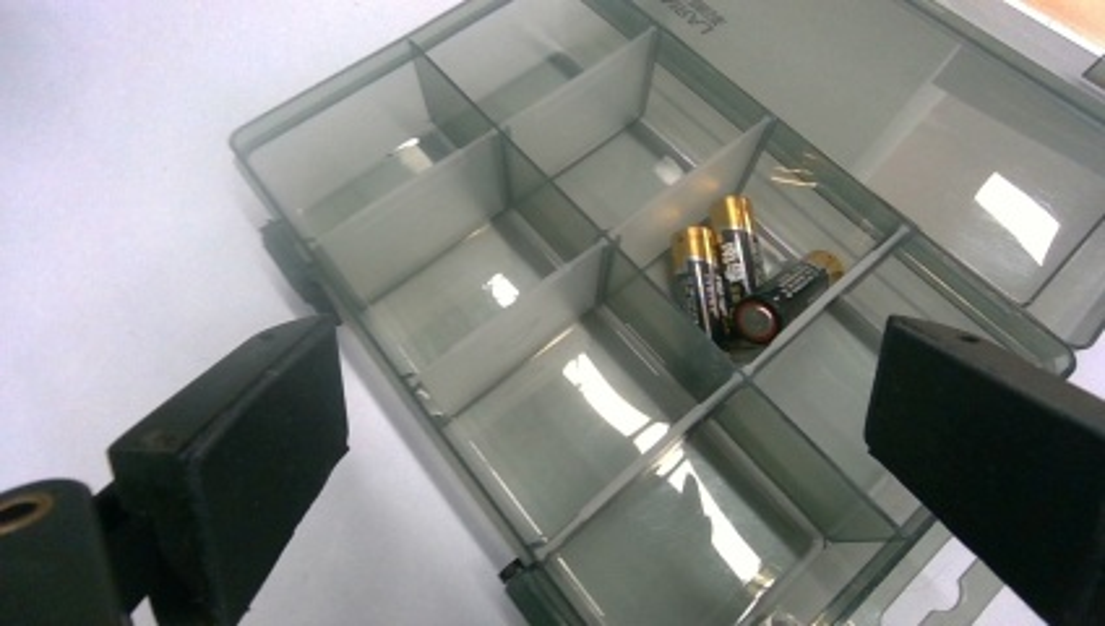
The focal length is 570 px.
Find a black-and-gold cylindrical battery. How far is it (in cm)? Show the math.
Pixel: (731, 212)
Opposite edges: (717, 254), (758, 249)
Size in the image = √((758 − 717)² + (254 − 249)²) = 41 px
True size ≈ 1.3 cm
Depth = focal length × true size ÷ size in the image = 570 × 1.3 ÷ 41 = 18.1 cm
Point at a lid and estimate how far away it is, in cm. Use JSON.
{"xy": [973, 144], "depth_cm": 20.4}
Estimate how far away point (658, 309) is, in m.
0.151
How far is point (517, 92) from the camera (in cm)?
22.1
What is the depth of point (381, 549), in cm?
15.9
